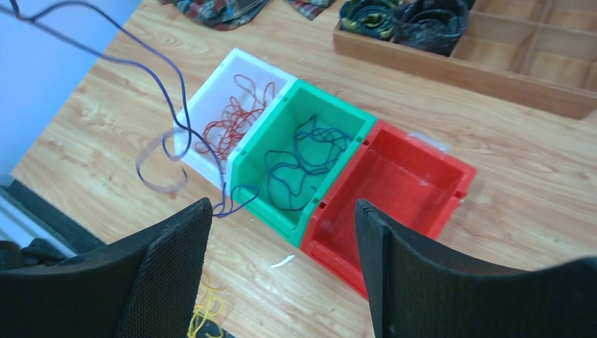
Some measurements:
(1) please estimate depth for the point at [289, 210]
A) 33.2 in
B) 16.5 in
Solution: B
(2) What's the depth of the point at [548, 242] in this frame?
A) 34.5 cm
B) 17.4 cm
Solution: A
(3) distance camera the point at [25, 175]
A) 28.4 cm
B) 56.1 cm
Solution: B
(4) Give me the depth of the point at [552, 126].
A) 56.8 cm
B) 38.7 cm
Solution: B
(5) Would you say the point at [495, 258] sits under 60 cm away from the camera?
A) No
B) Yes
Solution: B
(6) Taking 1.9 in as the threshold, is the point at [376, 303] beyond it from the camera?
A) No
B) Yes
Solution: B
